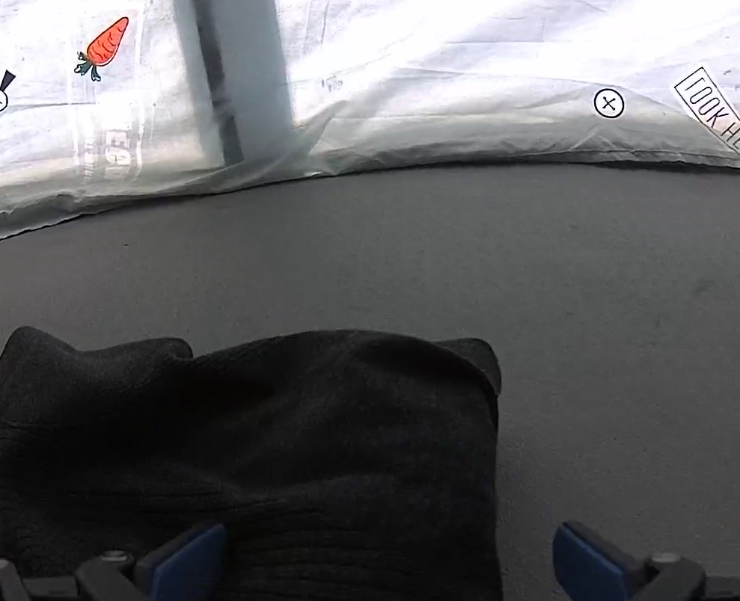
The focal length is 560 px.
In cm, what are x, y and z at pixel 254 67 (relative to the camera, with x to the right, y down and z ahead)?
(-9.2, -19.0, 41.5)

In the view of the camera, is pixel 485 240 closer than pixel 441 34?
Yes

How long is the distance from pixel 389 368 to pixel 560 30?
37.3 cm

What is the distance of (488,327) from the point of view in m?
0.273

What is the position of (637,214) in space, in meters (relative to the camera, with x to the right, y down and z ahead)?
(0.187, -0.067, 0.362)

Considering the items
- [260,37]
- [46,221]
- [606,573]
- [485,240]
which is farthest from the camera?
[46,221]

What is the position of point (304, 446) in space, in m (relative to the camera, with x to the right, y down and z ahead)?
(-0.018, 0.038, 0.144)

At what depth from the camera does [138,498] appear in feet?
0.462

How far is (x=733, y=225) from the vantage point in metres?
0.347

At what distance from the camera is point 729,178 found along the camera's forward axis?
1.360 ft

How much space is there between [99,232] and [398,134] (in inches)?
10.34

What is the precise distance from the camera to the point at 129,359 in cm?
17.0

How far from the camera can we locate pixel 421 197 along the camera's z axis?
40.1 cm

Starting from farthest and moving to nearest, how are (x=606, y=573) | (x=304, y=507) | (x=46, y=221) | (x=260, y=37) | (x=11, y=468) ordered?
(x=46, y=221) → (x=260, y=37) → (x=11, y=468) → (x=304, y=507) → (x=606, y=573)

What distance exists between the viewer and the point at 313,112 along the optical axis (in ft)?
1.479

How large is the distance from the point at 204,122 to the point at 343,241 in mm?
189

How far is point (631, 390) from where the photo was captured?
0.228 meters

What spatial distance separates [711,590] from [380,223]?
0.324 meters

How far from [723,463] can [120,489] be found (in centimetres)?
22.3

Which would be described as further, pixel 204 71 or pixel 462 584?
pixel 204 71

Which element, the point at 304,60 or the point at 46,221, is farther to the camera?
the point at 46,221

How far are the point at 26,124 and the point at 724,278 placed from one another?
0.593 metres

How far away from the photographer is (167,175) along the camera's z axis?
1.545 feet
